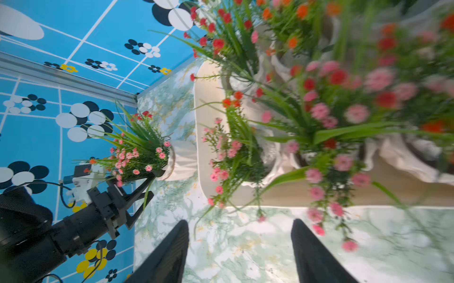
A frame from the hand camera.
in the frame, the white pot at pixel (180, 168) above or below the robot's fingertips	above
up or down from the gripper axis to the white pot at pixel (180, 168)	down
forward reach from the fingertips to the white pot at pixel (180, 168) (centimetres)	22.5
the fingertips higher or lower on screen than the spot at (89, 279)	higher
